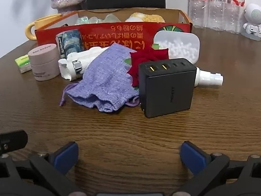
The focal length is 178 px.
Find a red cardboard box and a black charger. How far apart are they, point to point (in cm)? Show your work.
Red cardboard box: at (130, 34), depth ~ 30.3 cm
Black charger: at (166, 87), depth ~ 17.6 cm
Difference across the image ~ 11.1 cm
Depth difference = 30.3 - 17.6 = 12.7 cm
Straight-line distance = sqrt(difference across the image**2 + depth difference**2) = sqrt(11.1**2 + 12.7**2) = 16.9 cm
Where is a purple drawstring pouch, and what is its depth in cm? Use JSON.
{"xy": [104, 83], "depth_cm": 22.2}
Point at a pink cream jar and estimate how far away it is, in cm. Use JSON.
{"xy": [45, 64], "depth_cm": 26.4}
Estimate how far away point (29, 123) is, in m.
0.19
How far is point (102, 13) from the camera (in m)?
0.49
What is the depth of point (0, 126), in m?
0.19
